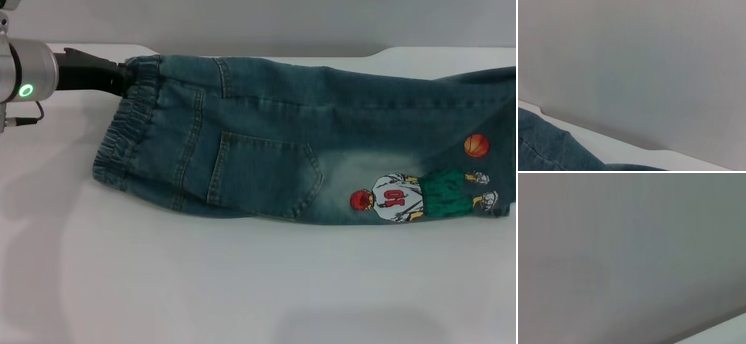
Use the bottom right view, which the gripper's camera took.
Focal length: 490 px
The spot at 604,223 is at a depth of 29.1 centimetres.
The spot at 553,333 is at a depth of 32.9 centimetres.
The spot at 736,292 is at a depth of 39.0 centimetres.
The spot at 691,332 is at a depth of 39.4 centimetres.
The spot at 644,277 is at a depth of 33.3 centimetres.
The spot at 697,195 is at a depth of 30.9 centimetres.
